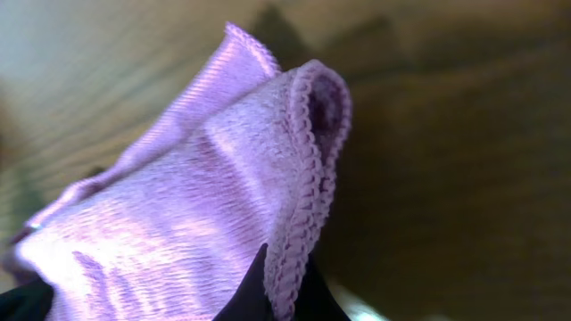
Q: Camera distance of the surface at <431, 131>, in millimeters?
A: 80 millimeters.
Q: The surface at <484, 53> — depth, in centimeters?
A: 7.3 centimeters.
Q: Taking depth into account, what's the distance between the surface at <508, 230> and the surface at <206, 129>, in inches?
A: 4.0 inches.
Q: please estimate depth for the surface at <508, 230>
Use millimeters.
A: 72 millimeters.
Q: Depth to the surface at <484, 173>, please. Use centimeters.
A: 7.4 centimeters.
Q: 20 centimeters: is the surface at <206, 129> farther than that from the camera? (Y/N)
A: N.
